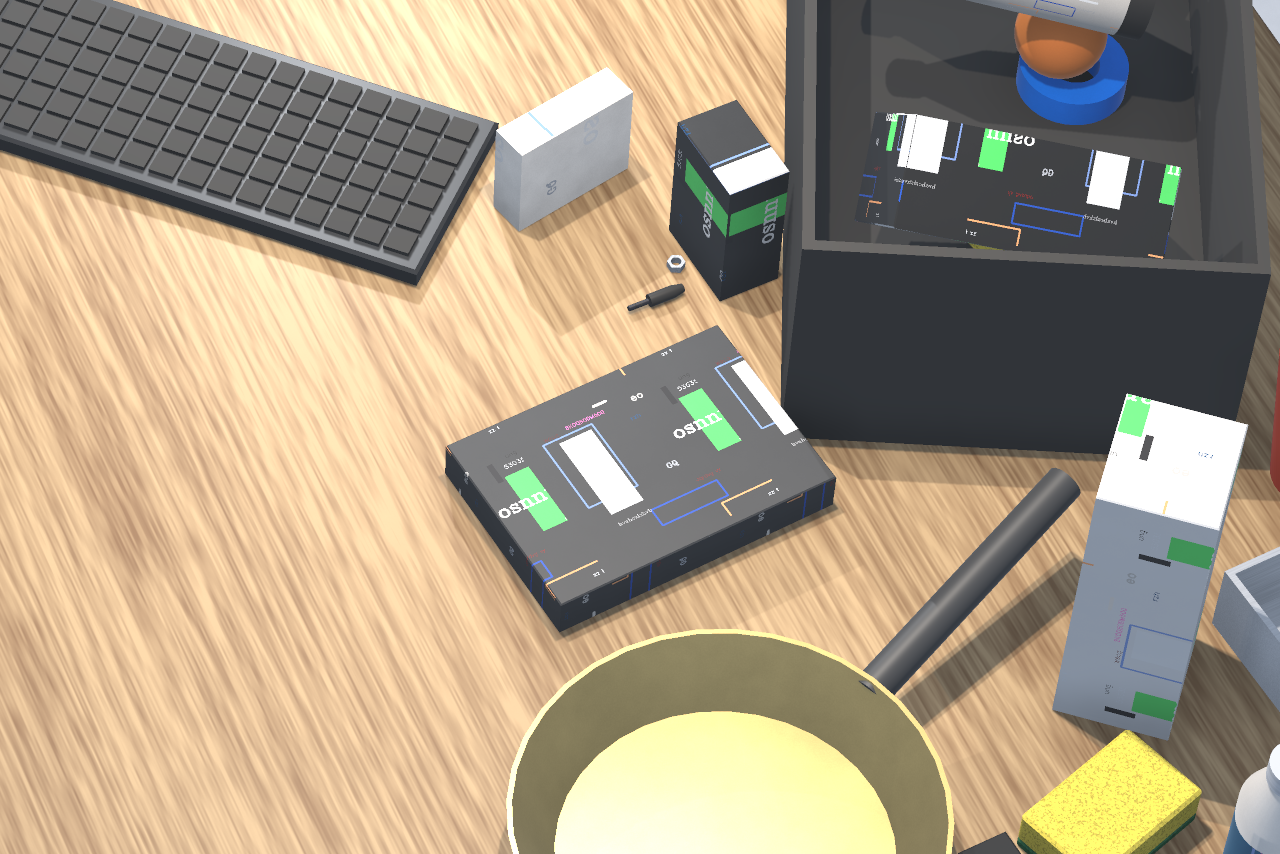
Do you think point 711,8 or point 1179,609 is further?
point 711,8

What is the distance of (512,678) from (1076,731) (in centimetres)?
31.5

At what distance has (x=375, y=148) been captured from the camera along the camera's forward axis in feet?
9.182

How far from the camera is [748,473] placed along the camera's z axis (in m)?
2.648

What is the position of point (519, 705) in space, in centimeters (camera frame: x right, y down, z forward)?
(-6.7, 15.4, 257.6)

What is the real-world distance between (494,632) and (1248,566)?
0.423 meters

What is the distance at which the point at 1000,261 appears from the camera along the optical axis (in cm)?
256.9

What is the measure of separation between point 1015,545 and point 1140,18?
0.375 metres

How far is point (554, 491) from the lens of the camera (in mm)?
2634

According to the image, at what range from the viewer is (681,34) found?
2890mm

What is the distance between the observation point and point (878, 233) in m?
2.795

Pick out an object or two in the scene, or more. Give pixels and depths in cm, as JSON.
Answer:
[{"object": "plug", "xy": [659, 296], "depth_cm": 275.1}, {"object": "box", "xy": [728, 200], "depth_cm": 268.8}]

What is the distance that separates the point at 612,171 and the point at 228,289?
0.808 ft

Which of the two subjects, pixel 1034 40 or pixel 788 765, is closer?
pixel 788 765

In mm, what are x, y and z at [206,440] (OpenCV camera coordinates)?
(-250, 8, 2679)

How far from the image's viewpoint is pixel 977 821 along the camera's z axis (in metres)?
2.543

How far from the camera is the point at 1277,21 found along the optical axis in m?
3.896
